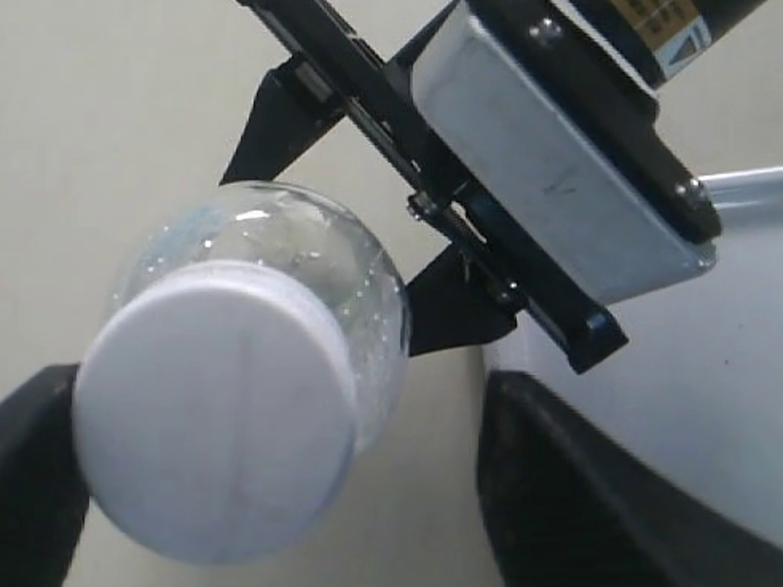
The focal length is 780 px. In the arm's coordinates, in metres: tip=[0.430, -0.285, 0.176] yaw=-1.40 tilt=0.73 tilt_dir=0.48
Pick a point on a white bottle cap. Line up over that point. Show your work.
White bottle cap: pixel (216, 399)
Where the gripper would land: (295, 426)
Gap right in the picture: about -0.004 m
Gap up in the picture: about 0.002 m
Picture right, in the arm's axes = (cos(yaw), sin(yaw)) = (cos(-1.40), sin(-1.40)) = (0.170, -0.985)
Picture up, in the arm's axes = (-sin(yaw), cos(yaw)) = (0.985, 0.170)
Move = gap right * picture right + gap up * picture up = -0.004 * (0.170, -0.985) + 0.002 * (0.985, 0.170) = (0.001, 0.004) m
Goal = tip + move = (0.430, -0.285) + (0.001, 0.004) = (0.431, -0.281) m
Length of the move = sqrt(0.001^2 + 0.004^2) = 0.004 m
Lined up already (within 0.02 m)? 0.004 < 0.02, so yes
